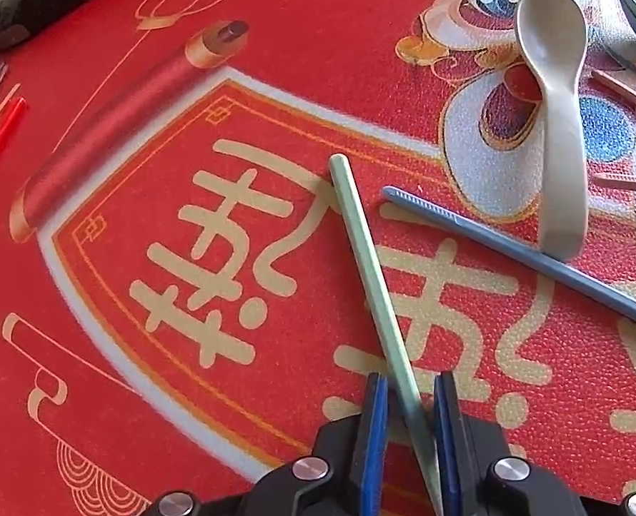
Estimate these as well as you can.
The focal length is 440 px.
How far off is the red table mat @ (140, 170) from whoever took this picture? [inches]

7.7

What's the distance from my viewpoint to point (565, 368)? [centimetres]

11.7

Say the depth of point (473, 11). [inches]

7.9

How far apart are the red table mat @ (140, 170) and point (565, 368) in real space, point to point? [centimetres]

19.4

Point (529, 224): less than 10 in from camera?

yep

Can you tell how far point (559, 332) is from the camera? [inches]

4.8

